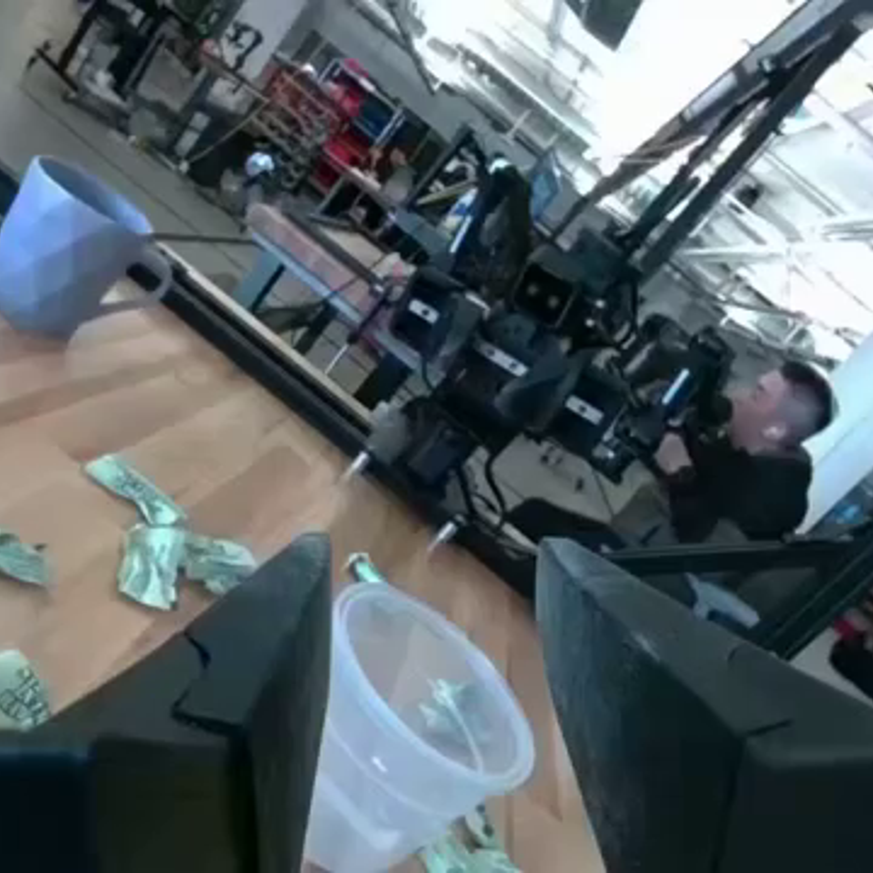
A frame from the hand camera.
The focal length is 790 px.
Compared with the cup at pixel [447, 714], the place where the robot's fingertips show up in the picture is higher.
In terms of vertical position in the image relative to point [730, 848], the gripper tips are further up.
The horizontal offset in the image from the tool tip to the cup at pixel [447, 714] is 2.4 centimeters to the right.
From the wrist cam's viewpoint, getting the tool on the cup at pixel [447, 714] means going down.
